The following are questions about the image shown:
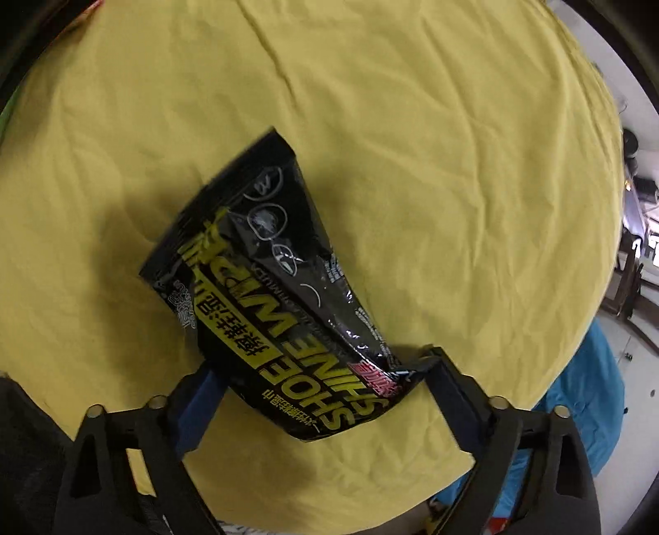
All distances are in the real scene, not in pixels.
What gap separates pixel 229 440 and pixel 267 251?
0.127 m

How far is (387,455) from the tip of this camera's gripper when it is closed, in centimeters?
9.1

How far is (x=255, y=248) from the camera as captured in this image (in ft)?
0.234

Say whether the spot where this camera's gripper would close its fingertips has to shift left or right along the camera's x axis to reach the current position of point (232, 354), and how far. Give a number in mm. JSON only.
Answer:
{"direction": "left", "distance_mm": 36}

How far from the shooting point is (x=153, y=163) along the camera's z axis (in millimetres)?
80

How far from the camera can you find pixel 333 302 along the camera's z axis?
3.22 inches

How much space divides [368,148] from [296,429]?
0.403 feet

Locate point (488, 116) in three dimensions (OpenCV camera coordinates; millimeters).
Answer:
(72, -72, 78)

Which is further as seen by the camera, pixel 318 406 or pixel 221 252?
pixel 318 406

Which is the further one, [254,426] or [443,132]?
[254,426]

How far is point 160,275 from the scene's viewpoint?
82mm

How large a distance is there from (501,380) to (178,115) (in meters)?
0.222

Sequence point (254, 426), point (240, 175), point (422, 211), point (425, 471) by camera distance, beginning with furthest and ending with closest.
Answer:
point (425, 471)
point (254, 426)
point (422, 211)
point (240, 175)

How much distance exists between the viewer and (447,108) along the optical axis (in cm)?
7.9

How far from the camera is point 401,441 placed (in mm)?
130

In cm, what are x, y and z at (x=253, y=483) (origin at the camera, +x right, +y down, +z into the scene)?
(-5.6, 15.7, 14.0)

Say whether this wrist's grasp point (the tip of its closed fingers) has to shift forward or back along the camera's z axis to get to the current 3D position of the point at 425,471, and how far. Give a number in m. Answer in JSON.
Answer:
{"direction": "forward", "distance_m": 0.025}

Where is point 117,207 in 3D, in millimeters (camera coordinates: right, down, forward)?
(-97, -33, 83)

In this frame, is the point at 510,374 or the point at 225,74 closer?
the point at 225,74

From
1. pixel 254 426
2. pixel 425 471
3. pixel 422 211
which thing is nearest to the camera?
pixel 422 211

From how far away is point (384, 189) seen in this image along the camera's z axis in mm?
90

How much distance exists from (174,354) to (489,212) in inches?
6.46

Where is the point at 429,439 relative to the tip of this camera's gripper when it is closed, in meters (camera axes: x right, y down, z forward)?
(0.068, 0.071, 0.005)

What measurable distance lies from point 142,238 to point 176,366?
0.067 metres

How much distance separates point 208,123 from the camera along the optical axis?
0.078 meters

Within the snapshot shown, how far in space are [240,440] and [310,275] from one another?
119 millimetres

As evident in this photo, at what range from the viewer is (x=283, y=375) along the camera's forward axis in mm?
88
